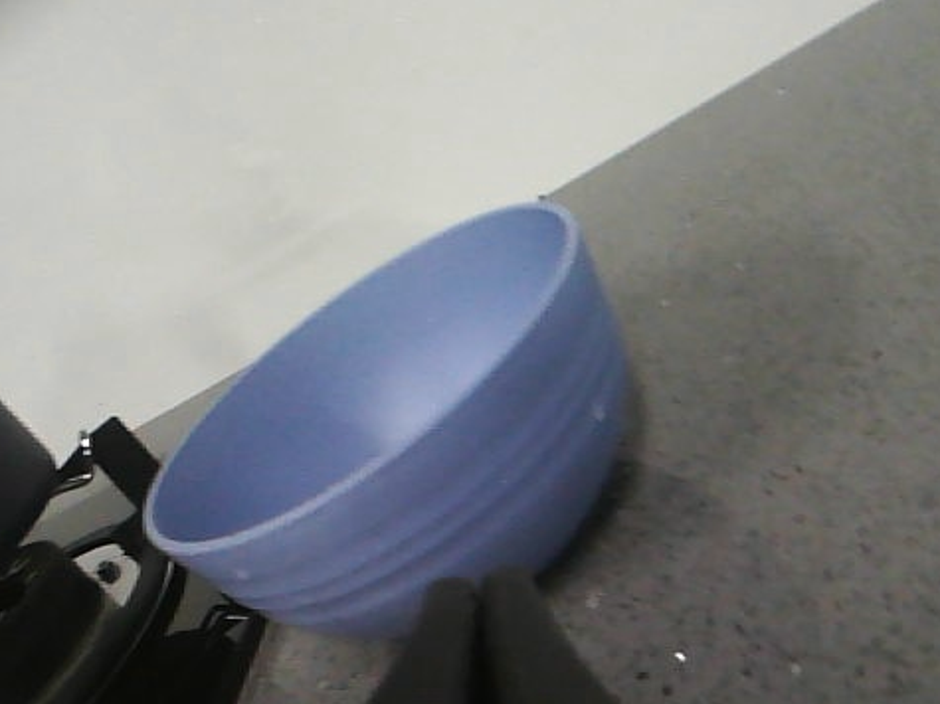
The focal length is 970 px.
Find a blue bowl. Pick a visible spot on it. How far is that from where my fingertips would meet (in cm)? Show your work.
Where the fingertips would meet: at (488, 645), depth: about 11.7 cm
Blue bowl: at (337, 501), depth: about 21.0 cm
Forward = object depth - fingertip depth = 21.0 - 11.7 = 9.3 cm
Right of the fingertips: about -3.2 cm
Down from the fingertips: about -0.6 cm
Straight-line distance = sqrt(forward^2 + right^2 + down^2) = sqrt(9.3^2 + (-3.2)^2 + (-0.6)^2) = 9.9 cm
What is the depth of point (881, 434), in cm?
24.2
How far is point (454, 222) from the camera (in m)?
0.588
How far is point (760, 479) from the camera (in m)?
0.254
